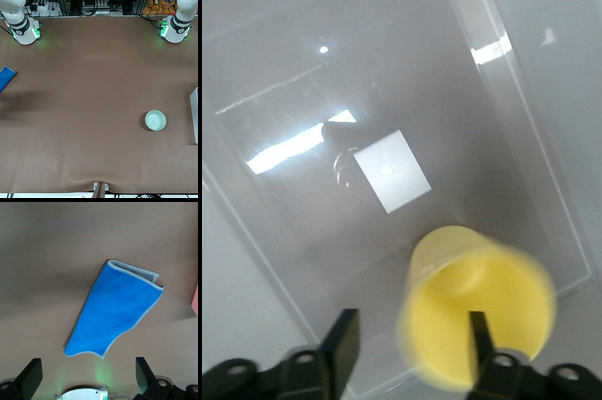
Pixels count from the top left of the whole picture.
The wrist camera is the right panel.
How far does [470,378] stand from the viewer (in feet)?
0.562

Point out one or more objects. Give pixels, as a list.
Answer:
- cup (474, 305)

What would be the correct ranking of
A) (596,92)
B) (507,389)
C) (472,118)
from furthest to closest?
(472,118) > (596,92) > (507,389)

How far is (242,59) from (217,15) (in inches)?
1.04

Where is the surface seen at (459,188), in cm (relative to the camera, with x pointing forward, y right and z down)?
(24.9, 4.1, -0.8)

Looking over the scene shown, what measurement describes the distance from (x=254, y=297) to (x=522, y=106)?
0.715 feet

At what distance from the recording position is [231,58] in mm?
227

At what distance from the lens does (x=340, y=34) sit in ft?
0.748

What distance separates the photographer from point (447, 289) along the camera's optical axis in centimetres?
24.6

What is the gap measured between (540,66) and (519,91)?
21 mm

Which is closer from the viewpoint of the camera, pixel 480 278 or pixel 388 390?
pixel 480 278

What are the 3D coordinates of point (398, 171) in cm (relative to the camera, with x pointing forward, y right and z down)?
(24.4, -0.2, -1.9)

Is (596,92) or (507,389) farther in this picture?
(596,92)

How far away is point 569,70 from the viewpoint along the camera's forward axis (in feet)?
0.663

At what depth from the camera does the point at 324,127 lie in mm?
237

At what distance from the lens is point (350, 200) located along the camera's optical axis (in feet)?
0.805

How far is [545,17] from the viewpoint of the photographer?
0.204 metres

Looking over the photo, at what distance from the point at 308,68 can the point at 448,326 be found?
18.3 centimetres
